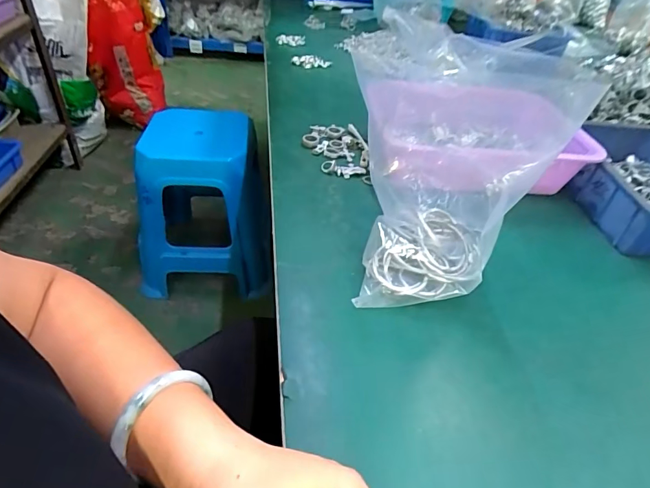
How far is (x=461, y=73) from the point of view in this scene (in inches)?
35.71

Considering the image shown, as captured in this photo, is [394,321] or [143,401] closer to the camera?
[143,401]

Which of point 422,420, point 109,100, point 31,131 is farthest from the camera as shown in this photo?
point 109,100

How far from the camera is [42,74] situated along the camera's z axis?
4.864 feet

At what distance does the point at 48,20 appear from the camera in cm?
137.9

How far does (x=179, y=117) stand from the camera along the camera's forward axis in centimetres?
125.0

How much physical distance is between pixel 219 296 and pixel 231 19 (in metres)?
1.910

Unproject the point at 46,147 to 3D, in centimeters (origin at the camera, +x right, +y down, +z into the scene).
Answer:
(-107.4, -37.1, 161.1)

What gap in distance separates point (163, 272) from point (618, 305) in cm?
112.8

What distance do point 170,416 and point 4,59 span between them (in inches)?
67.82

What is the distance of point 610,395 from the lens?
0.367 metres

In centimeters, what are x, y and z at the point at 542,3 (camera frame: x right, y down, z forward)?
(72.4, -79.8, 136.9)

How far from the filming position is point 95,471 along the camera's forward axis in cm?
19.2

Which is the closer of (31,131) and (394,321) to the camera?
(394,321)

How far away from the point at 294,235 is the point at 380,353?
16.9cm

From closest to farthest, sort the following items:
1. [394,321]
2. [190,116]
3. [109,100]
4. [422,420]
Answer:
1. [422,420]
2. [394,321]
3. [190,116]
4. [109,100]

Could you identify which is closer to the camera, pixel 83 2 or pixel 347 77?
pixel 347 77

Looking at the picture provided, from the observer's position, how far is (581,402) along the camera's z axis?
35.8 cm

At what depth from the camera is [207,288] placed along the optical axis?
4.582 feet

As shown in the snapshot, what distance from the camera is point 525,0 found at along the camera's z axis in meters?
1.165

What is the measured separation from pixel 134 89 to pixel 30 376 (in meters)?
1.964

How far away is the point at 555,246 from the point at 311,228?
0.305 m

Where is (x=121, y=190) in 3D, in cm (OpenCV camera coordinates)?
(-81.5, -21.4, 166.6)
